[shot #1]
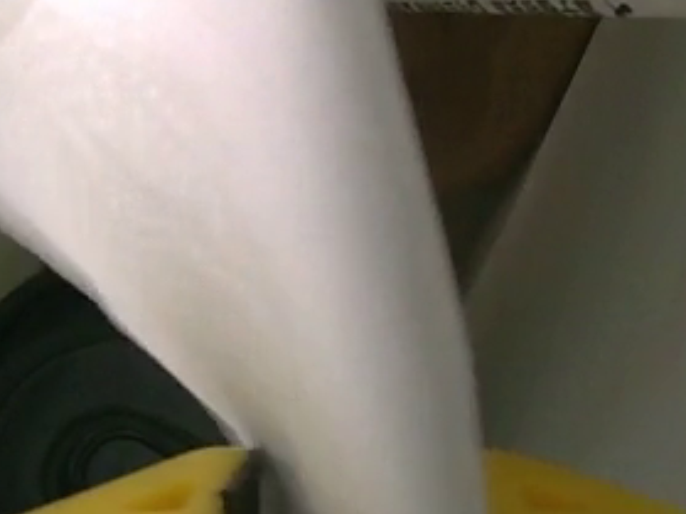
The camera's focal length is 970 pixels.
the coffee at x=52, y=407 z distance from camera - 18.5 cm
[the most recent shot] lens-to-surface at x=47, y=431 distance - 18.7 cm
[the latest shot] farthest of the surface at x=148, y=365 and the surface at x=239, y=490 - the surface at x=148, y=365
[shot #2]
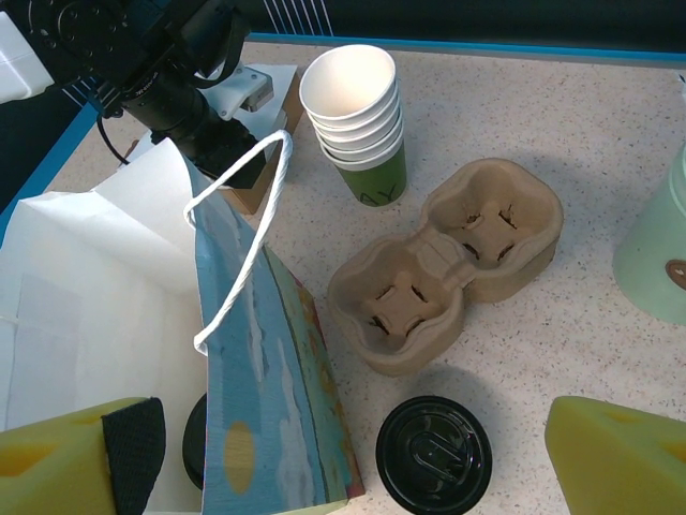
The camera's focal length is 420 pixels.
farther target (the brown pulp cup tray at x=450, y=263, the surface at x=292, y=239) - the surface at x=292, y=239
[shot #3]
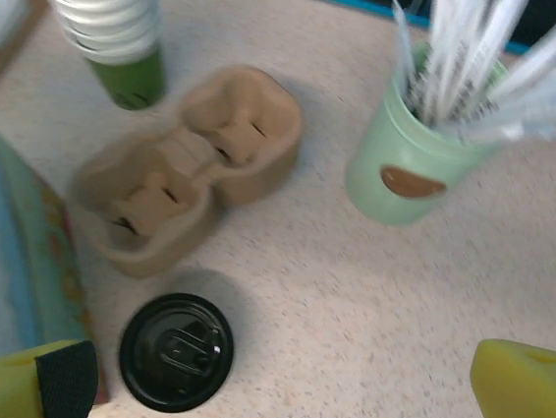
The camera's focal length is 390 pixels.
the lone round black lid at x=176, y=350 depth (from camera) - 31.4 cm
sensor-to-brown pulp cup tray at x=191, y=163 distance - 32.3 cm
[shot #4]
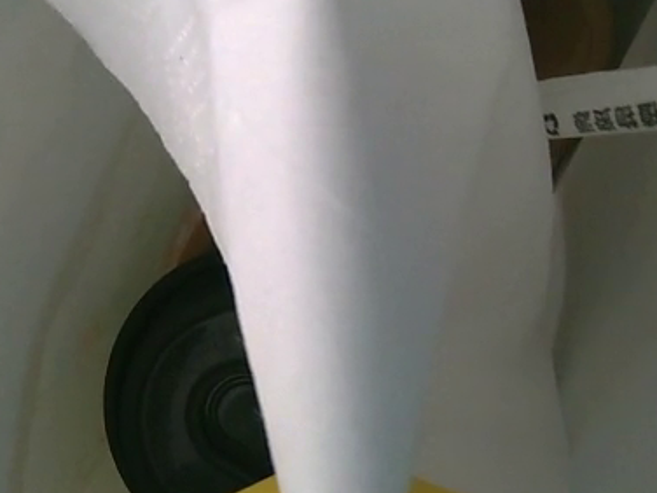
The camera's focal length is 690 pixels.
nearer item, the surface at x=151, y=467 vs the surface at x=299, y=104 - the surface at x=299, y=104
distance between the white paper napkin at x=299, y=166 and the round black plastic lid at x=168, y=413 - 13.2 cm
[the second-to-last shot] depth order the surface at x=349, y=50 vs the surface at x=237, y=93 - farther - the surface at x=349, y=50
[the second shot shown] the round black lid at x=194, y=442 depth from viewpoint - 30.9 cm
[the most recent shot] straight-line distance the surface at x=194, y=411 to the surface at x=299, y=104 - 13.0 cm
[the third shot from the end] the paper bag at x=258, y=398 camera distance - 21.6 cm
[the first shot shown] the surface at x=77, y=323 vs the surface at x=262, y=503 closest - the surface at x=262, y=503
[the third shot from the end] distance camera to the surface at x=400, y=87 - 58.6 cm
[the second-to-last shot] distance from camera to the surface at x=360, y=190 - 40.3 cm
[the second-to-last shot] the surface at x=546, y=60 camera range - 27.9 cm
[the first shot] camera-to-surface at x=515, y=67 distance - 23.5 cm
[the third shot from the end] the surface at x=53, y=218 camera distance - 26.9 cm
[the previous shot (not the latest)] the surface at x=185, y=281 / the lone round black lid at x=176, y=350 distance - 7.8 cm
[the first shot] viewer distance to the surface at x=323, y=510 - 8.4 cm
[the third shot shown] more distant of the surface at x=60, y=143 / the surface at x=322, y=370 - the surface at x=60, y=143
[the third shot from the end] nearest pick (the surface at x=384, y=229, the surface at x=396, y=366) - the surface at x=396, y=366
